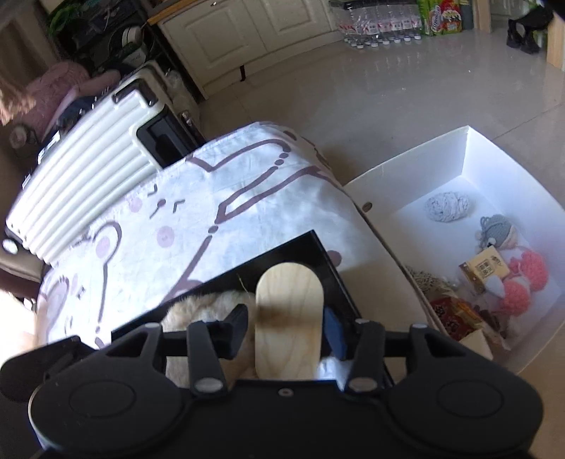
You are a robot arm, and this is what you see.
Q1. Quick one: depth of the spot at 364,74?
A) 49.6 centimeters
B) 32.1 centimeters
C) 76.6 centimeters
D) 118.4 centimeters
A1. C

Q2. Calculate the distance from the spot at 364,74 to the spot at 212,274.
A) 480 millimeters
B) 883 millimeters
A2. B

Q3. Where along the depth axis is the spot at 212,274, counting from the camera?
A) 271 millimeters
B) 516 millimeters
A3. A

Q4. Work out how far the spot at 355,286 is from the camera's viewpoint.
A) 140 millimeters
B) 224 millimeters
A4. B

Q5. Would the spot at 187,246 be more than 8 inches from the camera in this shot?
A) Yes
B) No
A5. A

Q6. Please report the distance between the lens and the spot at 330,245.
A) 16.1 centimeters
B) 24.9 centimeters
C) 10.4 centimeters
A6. B

